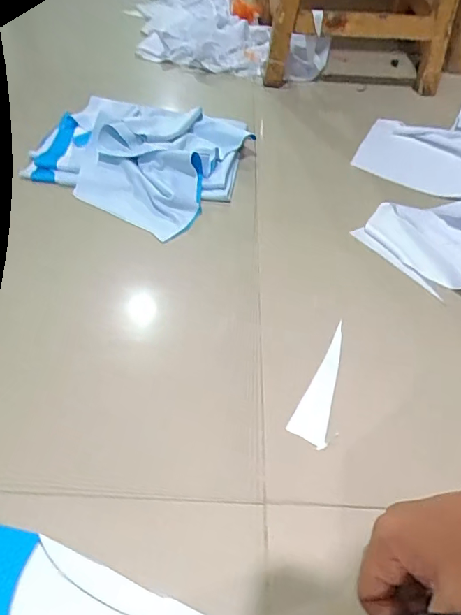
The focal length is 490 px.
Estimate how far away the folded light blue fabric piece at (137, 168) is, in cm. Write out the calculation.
Edges: (61, 118), (231, 196)
True size ≈ 26.7 cm
Apparent size = √((231 - 61)² + (196 - 118)²) = 187 px
Distance = focal length × true size / apparent size = 490 × 26.7 / 187 = 70.0 cm
